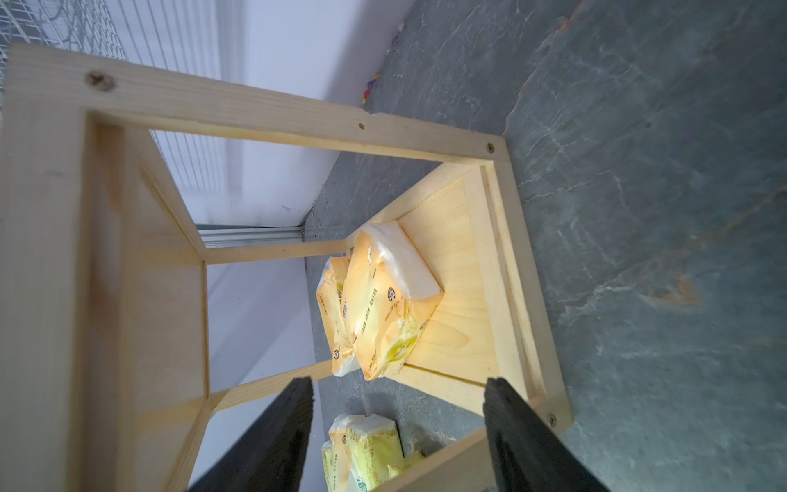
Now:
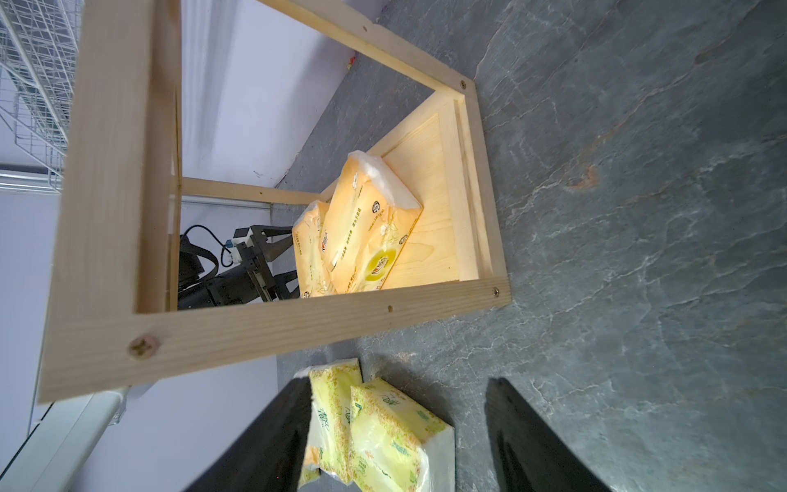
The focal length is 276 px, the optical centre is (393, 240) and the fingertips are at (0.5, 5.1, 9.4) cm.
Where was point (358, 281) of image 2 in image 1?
[379, 365]
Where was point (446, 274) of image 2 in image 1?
[486, 374]
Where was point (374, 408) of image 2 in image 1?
out of view
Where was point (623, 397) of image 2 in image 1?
out of view
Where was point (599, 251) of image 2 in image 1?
[706, 399]
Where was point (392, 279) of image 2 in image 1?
[418, 356]
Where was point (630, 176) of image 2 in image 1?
[753, 305]
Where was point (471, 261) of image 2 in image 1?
[516, 372]
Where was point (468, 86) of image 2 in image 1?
[497, 147]
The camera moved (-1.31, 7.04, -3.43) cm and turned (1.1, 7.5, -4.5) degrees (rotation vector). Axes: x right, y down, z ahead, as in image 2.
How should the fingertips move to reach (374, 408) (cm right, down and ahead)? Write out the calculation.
Same point in image 1: out of view, so can't triangulate
Depth: about 28.2 cm
Right of the camera: about -2.0 cm
Down from the camera: about 16.0 cm
From the fingertips = (right, down, depth) - fingertips = (-2.0, 16.0, 28.2) - (0.5, 5.1, 9.4) = (-2.5, 10.9, 18.8) cm
Is that point where the fingertips would close? no
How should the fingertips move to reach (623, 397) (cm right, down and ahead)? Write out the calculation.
Same point in image 1: out of view, so can't triangulate
Depth: about 15.8 cm
Right of the camera: about 13.2 cm
Down from the camera: about 8.4 cm
From the fingertips = (right, down, depth) - fingertips = (13.2, 8.4, 15.8) - (0.5, 5.1, 9.4) = (12.7, 3.3, 6.4) cm
Is that point where the fingertips would close? no
